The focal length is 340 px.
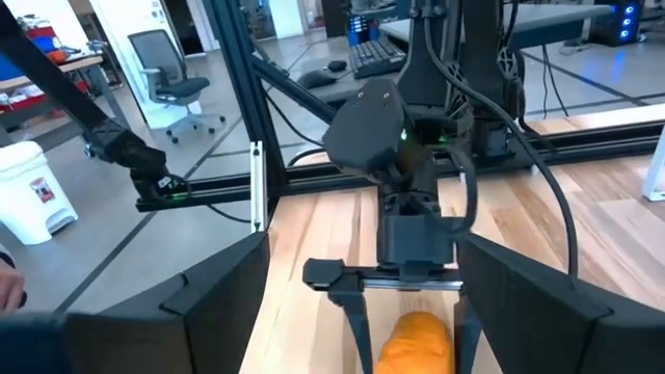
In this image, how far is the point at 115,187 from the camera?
2.821 m

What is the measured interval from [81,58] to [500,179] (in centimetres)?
376.4

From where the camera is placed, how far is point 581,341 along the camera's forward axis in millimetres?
60

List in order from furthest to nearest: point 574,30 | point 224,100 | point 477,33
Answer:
point 224,100 → point 574,30 → point 477,33

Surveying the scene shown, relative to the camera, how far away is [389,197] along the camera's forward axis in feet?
0.908

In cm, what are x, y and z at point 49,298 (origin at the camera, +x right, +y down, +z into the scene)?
(-146.2, 57.0, 172.3)

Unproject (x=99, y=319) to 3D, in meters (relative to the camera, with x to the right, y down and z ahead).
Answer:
(-0.028, 0.016, 0.040)

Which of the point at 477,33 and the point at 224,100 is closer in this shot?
the point at 477,33

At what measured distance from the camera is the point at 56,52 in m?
2.962

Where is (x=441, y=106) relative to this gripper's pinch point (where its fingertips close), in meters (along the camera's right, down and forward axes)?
(0.086, -0.092, 0.194)

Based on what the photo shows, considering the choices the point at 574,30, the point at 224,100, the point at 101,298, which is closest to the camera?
the point at 574,30

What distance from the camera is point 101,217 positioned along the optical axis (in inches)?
94.50

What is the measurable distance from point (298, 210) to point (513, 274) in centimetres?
47.4

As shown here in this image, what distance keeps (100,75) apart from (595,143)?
390.7 centimetres

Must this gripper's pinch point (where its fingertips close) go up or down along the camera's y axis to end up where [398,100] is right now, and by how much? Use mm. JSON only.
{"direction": "up", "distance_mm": 81}

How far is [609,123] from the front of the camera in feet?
1.933

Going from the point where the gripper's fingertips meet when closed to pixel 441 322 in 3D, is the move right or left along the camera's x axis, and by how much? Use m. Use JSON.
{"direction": "right", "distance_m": 0.076}

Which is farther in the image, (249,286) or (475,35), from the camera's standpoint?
(475,35)

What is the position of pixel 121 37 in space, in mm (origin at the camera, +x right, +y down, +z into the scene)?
(-2015, -1420, 3174)

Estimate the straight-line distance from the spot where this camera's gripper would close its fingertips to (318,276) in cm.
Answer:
16.6

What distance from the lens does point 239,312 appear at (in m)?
0.082

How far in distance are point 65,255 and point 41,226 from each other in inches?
14.32

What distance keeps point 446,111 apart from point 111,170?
3.622 m

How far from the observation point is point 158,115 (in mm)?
3535

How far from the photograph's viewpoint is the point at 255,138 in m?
0.534

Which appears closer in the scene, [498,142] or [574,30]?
[498,142]

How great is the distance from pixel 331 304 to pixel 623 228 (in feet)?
1.133
